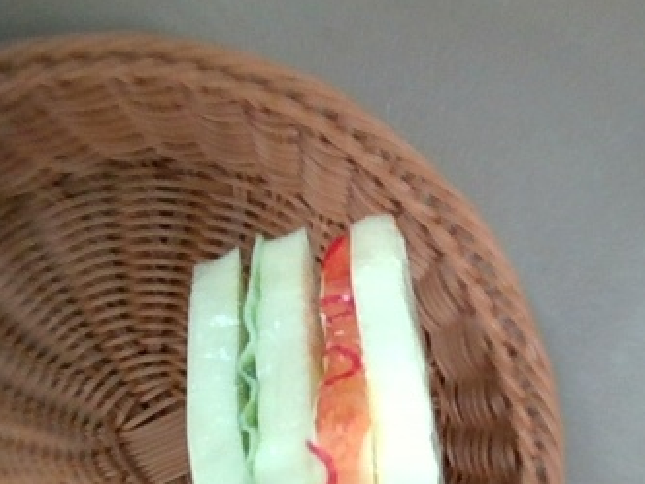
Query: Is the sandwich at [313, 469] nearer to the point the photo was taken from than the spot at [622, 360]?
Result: yes
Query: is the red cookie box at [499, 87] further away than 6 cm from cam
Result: I'd need a view that shows the red cookie box, and this one doesn't.
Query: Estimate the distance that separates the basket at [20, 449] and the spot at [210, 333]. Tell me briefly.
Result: The 3D distance between the basket at [20, 449] and the spot at [210, 333] comes to 18.4 cm.
